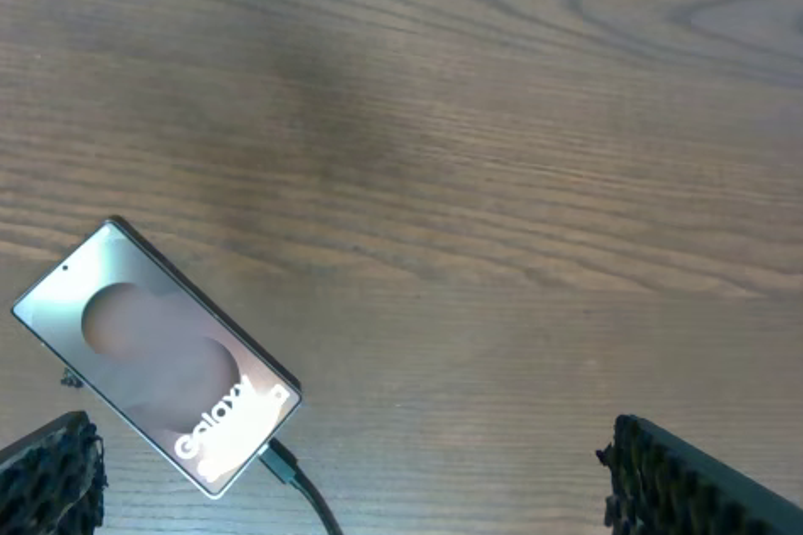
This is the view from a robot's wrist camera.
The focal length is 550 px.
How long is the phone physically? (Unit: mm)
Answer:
About 164 mm
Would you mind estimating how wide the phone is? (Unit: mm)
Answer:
About 82 mm
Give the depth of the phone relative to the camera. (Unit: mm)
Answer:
About 329 mm
